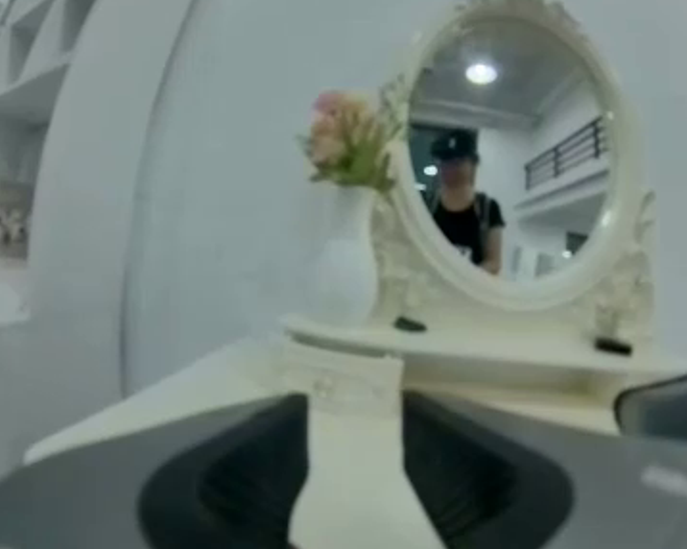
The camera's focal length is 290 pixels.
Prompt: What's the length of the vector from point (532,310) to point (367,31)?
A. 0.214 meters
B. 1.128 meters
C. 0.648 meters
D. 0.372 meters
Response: C

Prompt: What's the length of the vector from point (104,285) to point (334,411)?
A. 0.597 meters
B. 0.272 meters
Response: A

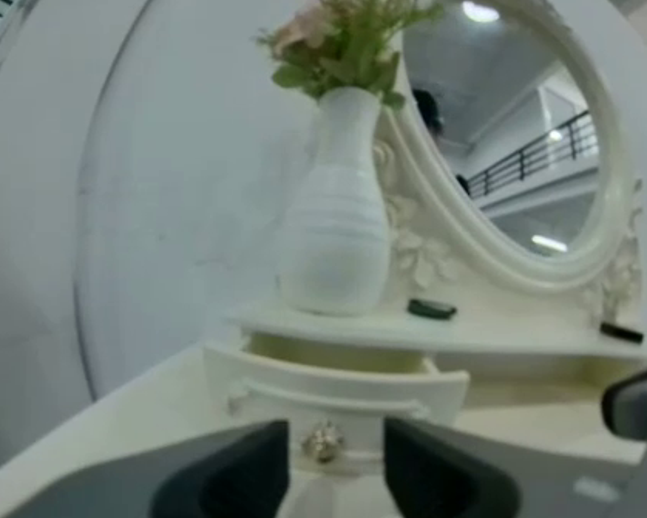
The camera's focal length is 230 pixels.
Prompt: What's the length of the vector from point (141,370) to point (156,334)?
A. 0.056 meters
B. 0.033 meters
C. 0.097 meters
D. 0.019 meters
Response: C

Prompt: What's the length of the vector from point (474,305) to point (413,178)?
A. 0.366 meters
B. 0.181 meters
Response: B

